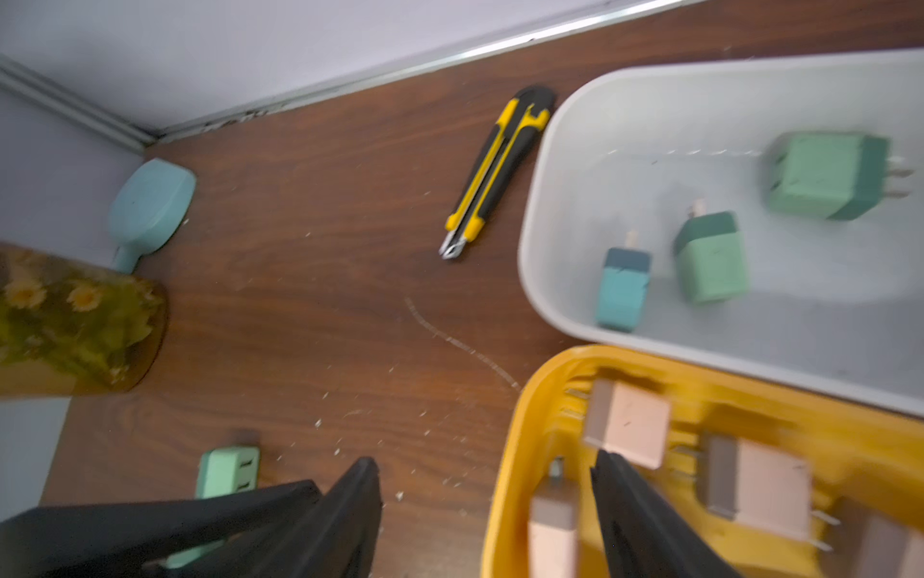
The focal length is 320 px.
The gripper should point straight at the mint green plug near (x=707, y=243). How far must it move in each in-plane direction (millimetres)? A rough figure will do. Reply in plain English.

134 mm to the right and 26 mm up, roughly.

The gripper should point straight at the teal plug near (x=627, y=266). How far must it move in each in-plane direction (millimetres)? A rough figure will do. Reply in plain English.

94 mm to the right and 9 mm up, roughly.

The gripper should point straight at the white tray near (x=659, y=137). How far must it move in each in-plane direction (millimetres)? A rough figure will do. Reply in plain English.

129 mm to the right and 76 mm up, roughly.

Robot, how far forward along the tool axis is the mint green plug near (x=707, y=243) from your fingertips (millimetres)? A rough figure will do. Reply in plain English.

Close to 121 mm.

find the forward offset of the white tray near (x=659, y=137) from the fingertips along the gripper's pointing direction
In millimetres, please. A rough figure will do. Reply in plain English.

Approximately 191 mm.

